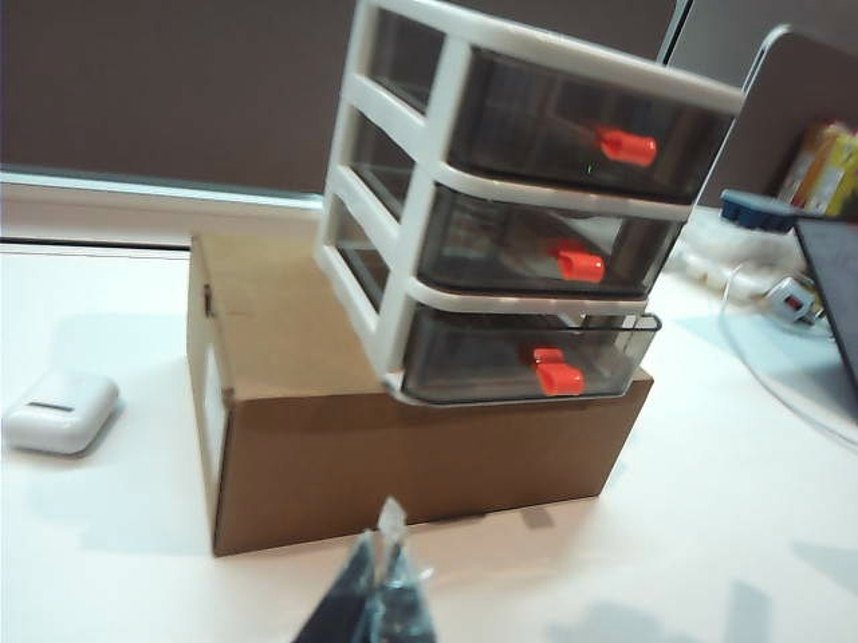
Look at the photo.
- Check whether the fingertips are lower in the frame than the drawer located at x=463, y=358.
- yes
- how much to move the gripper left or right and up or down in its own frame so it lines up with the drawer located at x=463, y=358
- right 1.8 cm; down 6.8 cm
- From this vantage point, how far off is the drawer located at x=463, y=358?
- 27.5 cm
